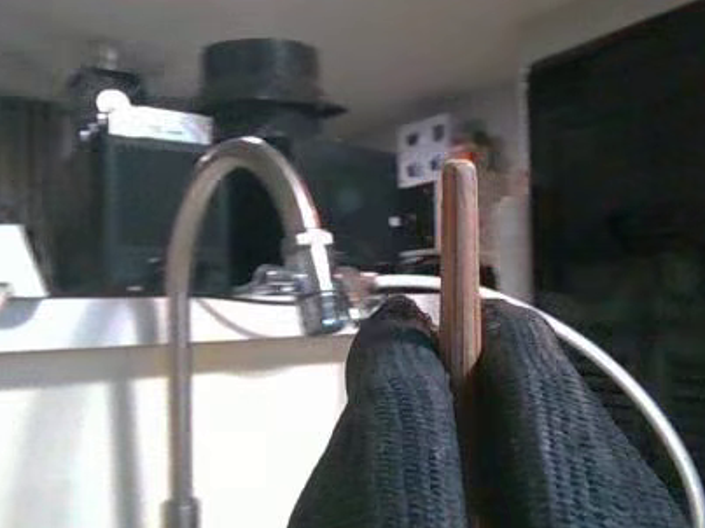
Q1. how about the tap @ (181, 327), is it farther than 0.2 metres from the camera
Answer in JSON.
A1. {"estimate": true}

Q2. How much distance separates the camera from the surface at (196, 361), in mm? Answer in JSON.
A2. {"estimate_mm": 577}

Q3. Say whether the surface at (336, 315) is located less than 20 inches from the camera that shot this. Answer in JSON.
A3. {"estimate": true}

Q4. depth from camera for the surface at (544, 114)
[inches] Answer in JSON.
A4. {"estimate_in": 23}

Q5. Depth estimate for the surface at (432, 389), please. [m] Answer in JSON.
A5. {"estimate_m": 0.07}

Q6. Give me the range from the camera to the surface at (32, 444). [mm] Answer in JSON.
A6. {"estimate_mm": 505}

